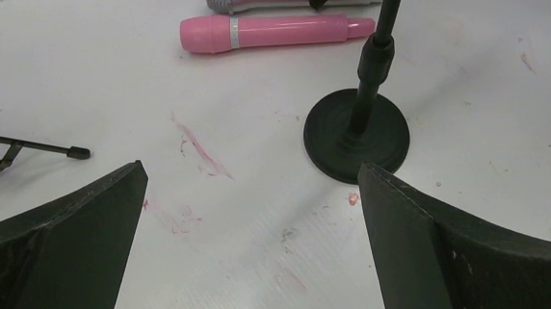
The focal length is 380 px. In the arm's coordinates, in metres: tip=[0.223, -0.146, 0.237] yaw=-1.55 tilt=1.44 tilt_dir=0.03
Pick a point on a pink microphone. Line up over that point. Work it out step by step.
Pink microphone: pixel (217, 34)
Spot straight below the gripper: (280, 278)
Offset right in the image ≈ -0.069 m
Offset up in the image ≈ 0.276 m
Image right, in the arm's axes = (cos(yaw), sin(yaw)) = (cos(-1.55), sin(-1.55)) = (0.021, -1.000)
Image up, in the arm's axes = (-sin(yaw), cos(yaw)) = (1.000, 0.021)
Move = offset right × image right + offset up × image up = -0.069 × (0.021, -1.000) + 0.276 × (1.000, 0.021) = (0.275, 0.075) m
New position = tip + move = (0.223, -0.146) + (0.275, 0.075) = (0.498, -0.071) m
Length of the move = √(0.275² + 0.075²) = 0.285 m
Lined up to begin with (within 0.02 m)? 0.285 ≥ 0.02, so no
